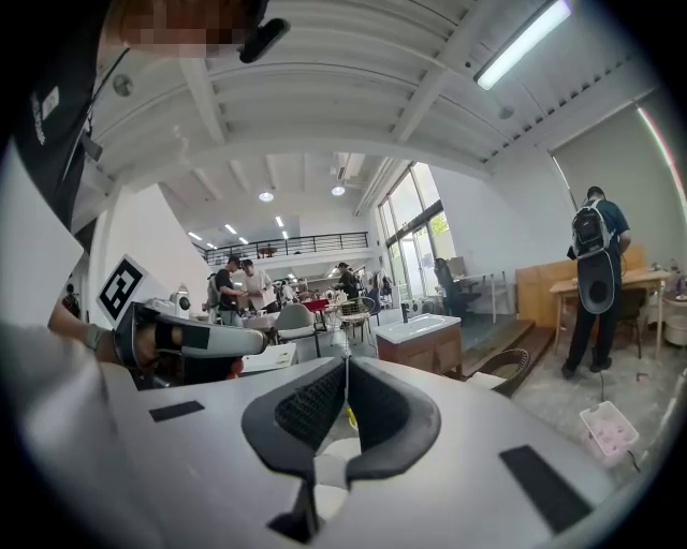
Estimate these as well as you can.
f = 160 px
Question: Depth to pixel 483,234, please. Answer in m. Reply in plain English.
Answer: Around 2.54 metres.

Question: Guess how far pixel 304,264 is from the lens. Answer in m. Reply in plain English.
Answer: Pixel 304,264 sits about 6.97 metres away.

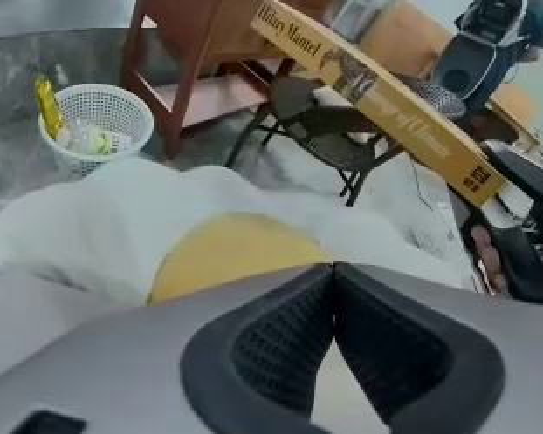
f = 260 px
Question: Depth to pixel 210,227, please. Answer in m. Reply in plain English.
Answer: Around 0.61 metres.

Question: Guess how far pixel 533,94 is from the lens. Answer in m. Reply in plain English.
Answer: Pixel 533,94 sits about 1.76 metres away.

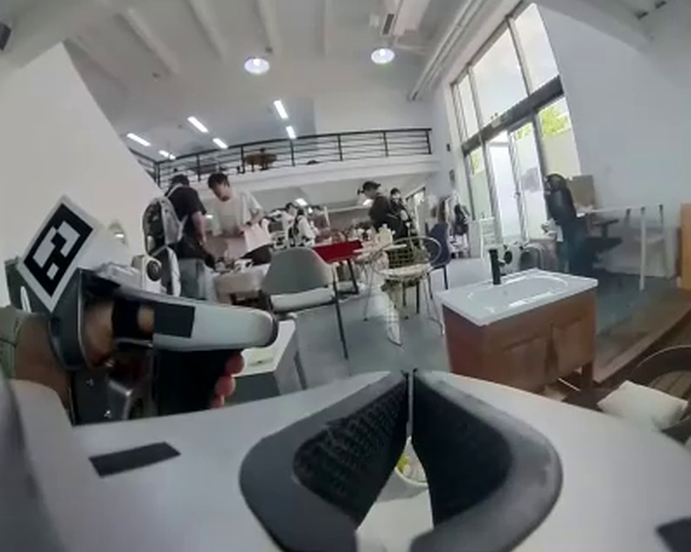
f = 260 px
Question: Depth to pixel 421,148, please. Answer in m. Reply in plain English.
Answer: Around 6.34 metres.

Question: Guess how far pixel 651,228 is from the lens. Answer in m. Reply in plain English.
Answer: Pixel 651,228 sits about 1.37 metres away.

